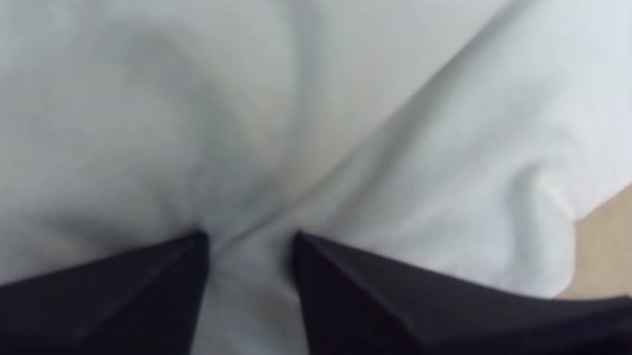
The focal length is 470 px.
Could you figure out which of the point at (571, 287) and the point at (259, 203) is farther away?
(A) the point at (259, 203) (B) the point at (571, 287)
(B) the point at (571, 287)
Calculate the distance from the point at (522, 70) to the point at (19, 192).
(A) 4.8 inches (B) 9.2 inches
(A) 4.8 inches
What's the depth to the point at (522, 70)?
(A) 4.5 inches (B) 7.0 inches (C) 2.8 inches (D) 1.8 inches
(A) 4.5 inches
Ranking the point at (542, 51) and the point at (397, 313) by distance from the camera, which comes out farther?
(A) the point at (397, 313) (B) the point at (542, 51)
(B) the point at (542, 51)
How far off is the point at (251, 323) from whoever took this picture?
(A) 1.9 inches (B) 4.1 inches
(B) 4.1 inches
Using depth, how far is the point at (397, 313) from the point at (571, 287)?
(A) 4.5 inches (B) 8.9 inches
(A) 4.5 inches
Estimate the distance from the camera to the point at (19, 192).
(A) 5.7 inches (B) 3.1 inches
(B) 3.1 inches
